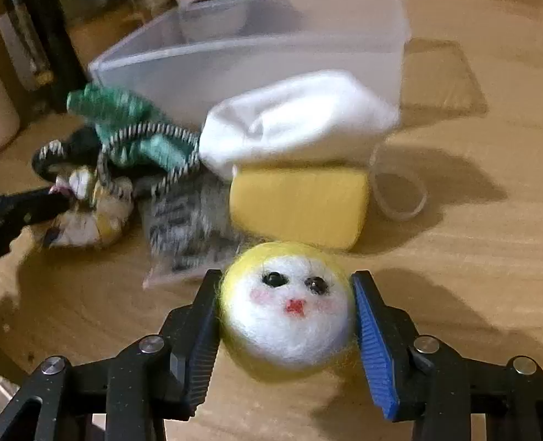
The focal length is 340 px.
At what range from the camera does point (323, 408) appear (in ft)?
0.389

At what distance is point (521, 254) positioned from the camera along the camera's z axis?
0.462 ft

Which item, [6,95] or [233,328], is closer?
[233,328]

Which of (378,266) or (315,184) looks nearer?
(315,184)

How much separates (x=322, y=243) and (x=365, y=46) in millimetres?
120

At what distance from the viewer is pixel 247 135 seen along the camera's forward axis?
15.3cm

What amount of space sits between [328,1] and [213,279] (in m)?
0.306

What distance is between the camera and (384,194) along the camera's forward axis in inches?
7.39

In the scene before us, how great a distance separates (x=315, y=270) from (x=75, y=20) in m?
0.414

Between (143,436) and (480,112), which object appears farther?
(480,112)

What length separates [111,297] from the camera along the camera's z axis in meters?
0.175

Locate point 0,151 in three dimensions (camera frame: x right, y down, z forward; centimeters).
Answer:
(-39.5, -9.2, 37.0)

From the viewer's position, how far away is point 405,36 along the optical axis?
0.164 metres

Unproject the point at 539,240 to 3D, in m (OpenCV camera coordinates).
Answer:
(0.144, 0.013, 0.142)

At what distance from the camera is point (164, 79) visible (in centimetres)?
23.8

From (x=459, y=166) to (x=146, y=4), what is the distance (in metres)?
0.408

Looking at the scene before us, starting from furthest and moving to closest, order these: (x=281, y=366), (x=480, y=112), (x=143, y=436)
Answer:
1. (x=480, y=112)
2. (x=281, y=366)
3. (x=143, y=436)

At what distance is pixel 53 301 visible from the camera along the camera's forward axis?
0.584ft

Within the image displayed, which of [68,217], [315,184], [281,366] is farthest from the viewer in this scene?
[68,217]

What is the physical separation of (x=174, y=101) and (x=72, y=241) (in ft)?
0.451

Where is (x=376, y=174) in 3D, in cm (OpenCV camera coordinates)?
(6.4, -2.8, 19.9)

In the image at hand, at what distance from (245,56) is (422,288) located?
0.176m

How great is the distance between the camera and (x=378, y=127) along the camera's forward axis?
4.44 inches
